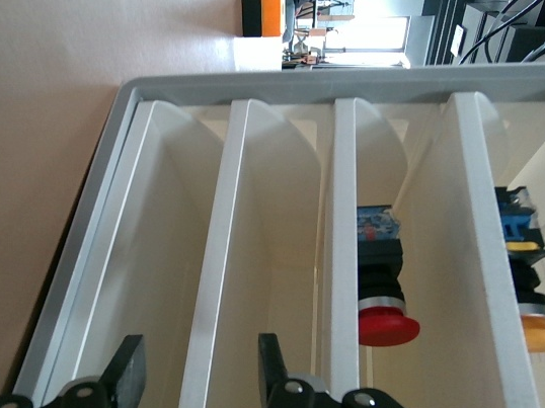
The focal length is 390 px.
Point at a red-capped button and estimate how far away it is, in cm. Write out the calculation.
Location: (384, 326)
Edges: (389, 307), (389, 345)
Size in pixels = 345 - 307 = 38 px
True size ≈ 2.1 cm
Depth = focal length * true size / size in pixels = 390 * 2.1 / 38 = 21.6 cm
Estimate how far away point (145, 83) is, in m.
0.269
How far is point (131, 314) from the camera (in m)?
0.247
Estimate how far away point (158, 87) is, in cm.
26.7
